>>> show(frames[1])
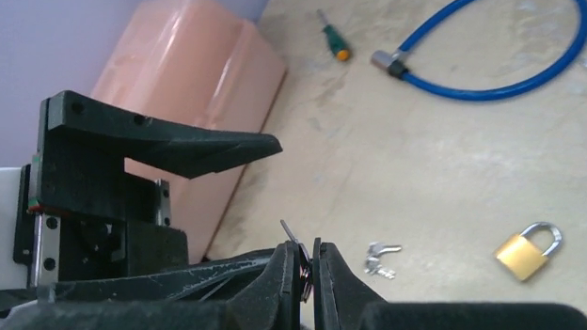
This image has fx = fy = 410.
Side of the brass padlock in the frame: right.
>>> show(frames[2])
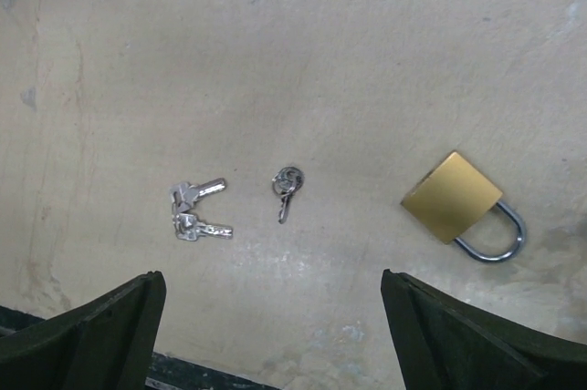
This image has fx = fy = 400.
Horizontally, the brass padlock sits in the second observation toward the right.
